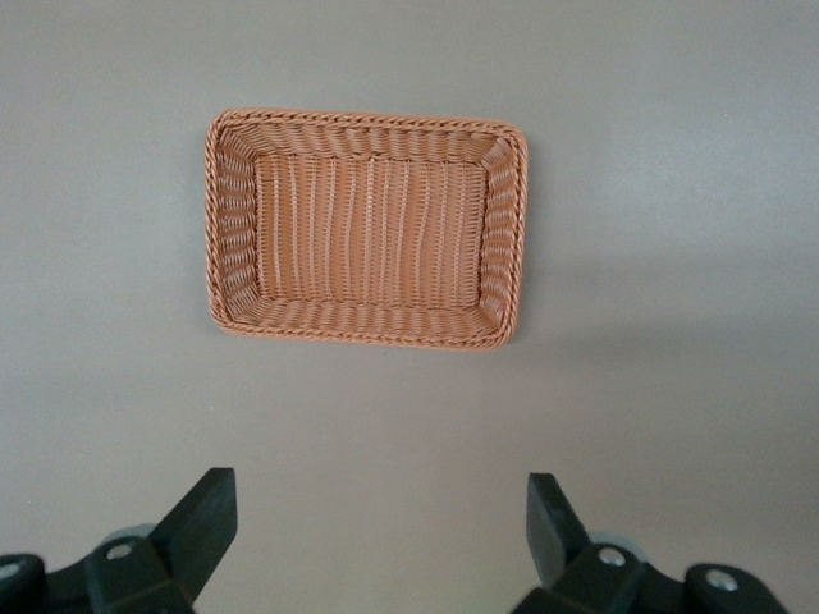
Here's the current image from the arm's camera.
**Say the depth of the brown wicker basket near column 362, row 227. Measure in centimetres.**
It's about 60 centimetres away.

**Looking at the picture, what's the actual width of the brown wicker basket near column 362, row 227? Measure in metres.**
0.35 metres, roughly.

